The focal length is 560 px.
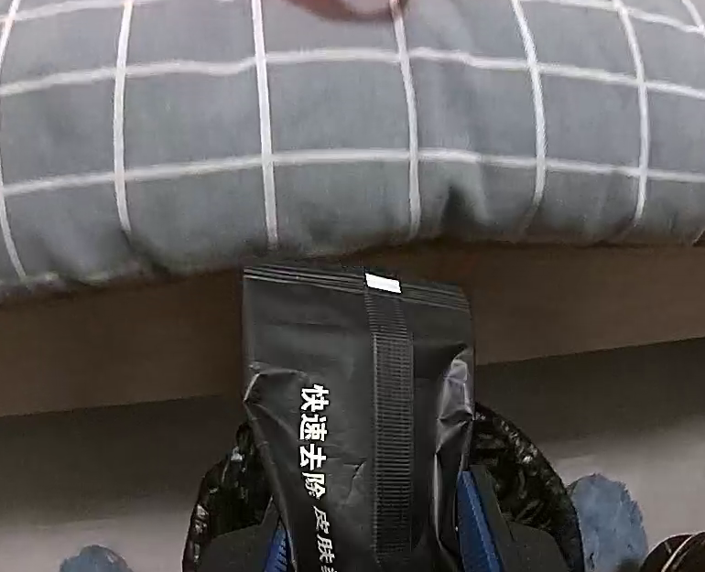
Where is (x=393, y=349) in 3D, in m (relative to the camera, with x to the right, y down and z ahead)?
(0.009, 0.015, 0.129)

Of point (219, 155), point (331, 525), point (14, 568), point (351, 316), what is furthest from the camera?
point (14, 568)

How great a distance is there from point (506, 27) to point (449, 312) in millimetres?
119

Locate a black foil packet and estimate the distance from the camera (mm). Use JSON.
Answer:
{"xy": [362, 476], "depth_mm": 116}

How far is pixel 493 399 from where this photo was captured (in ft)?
2.141

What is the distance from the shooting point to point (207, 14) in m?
0.182

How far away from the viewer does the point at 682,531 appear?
584mm

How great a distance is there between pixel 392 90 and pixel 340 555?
144mm

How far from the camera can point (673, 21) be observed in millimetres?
204

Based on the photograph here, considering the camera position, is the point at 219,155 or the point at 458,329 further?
the point at 219,155

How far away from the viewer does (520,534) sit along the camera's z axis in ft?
0.285

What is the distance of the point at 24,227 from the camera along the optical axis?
0.175m

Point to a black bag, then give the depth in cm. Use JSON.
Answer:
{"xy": [530, 476], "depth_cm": 37.6}

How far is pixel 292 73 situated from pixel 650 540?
67.9cm

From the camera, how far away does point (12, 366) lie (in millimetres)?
294

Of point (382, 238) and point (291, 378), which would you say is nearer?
point (291, 378)

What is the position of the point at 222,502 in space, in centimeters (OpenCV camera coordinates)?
(-8.8, 14.3, 35.0)

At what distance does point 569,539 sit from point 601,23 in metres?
0.329

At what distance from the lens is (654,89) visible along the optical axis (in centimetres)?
19.5
